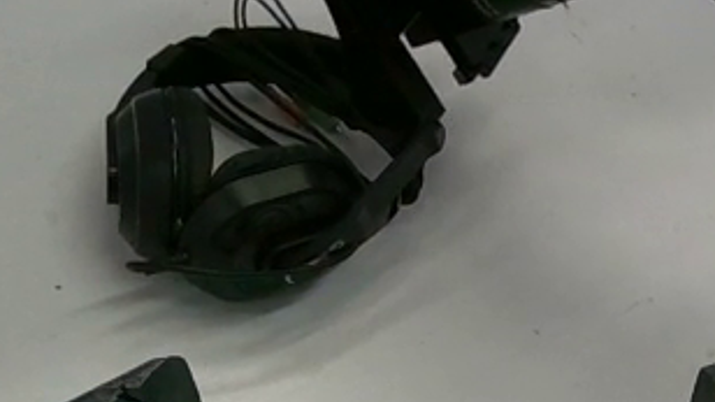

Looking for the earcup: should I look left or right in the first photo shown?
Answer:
Left
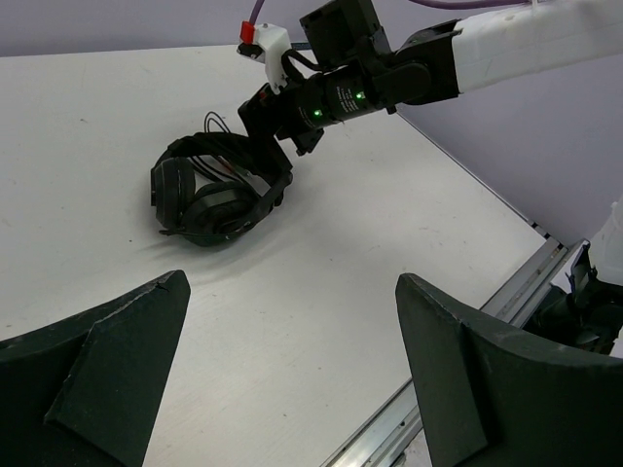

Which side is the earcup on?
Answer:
Left
